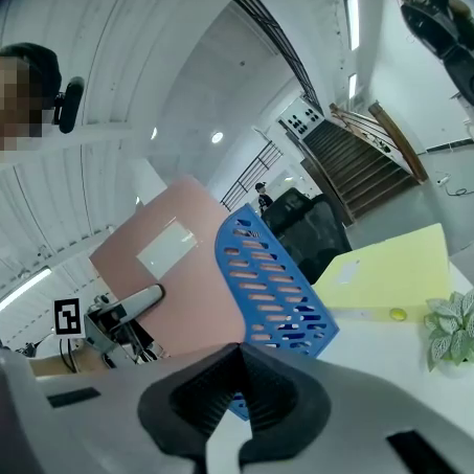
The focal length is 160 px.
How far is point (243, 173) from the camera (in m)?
5.894
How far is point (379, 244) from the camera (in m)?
0.336
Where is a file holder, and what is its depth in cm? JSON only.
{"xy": [274, 283], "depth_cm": 25.2}
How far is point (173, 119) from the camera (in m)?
2.737
